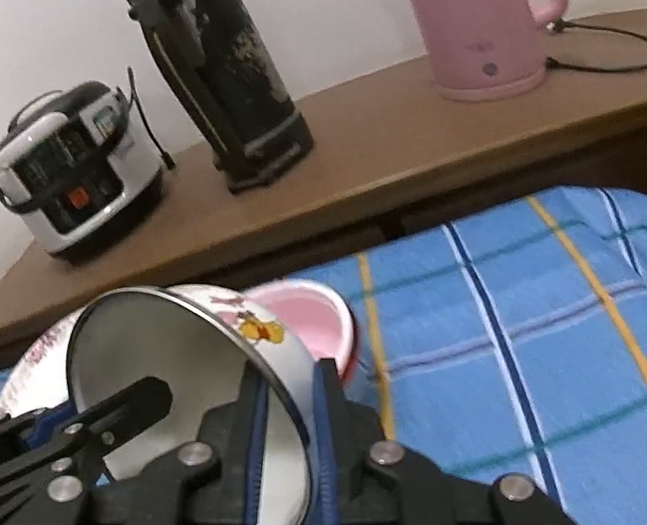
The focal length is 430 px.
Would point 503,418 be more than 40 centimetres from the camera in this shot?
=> Nope.
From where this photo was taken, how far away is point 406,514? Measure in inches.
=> Approx. 2.4 inches.
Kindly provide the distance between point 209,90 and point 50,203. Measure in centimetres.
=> Approx. 24.9 centimetres.
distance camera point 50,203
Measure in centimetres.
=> Approx. 43.9 centimetres.
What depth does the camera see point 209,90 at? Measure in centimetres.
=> Approx. 38.5 centimetres.
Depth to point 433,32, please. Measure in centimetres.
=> Approx. 41.4 centimetres.
